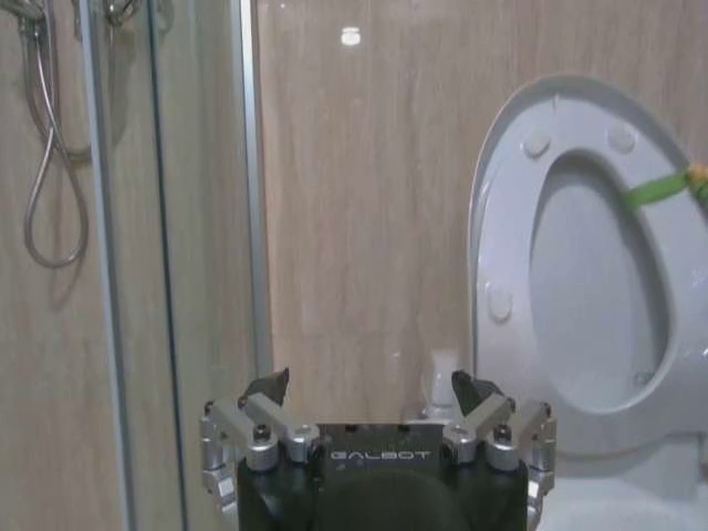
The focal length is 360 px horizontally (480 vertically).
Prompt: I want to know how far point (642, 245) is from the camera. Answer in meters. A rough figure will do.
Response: 0.56m

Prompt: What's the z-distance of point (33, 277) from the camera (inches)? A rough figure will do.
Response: 35in

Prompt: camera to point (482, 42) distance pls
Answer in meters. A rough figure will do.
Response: 0.83m

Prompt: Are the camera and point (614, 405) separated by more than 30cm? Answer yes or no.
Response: yes

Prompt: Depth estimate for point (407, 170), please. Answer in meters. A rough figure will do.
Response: 0.87m

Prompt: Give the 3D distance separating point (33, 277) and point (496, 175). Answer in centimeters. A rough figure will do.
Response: 110cm

